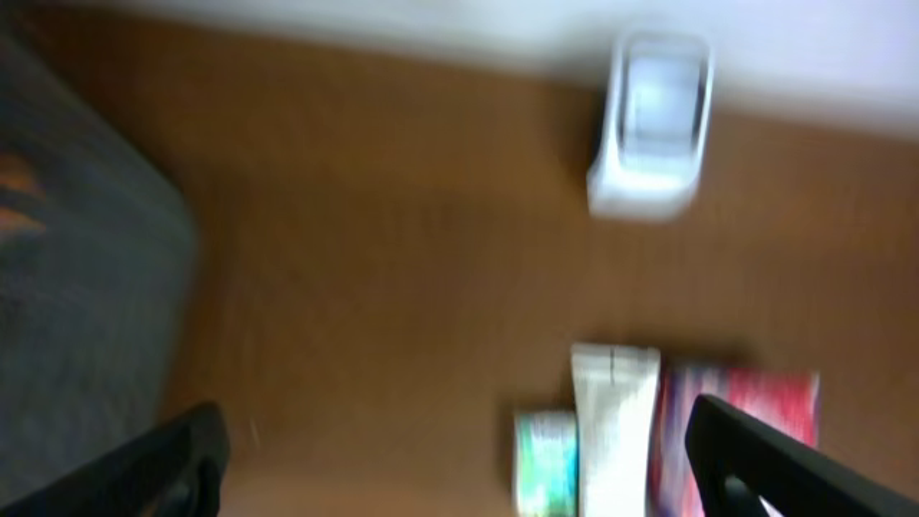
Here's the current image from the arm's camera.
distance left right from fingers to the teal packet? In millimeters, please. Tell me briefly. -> Should be 70 millimetres right.
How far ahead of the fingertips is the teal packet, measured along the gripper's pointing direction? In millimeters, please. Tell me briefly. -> Close to 223 millimetres.
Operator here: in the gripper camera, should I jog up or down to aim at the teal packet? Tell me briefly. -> Down, in the camera frame.
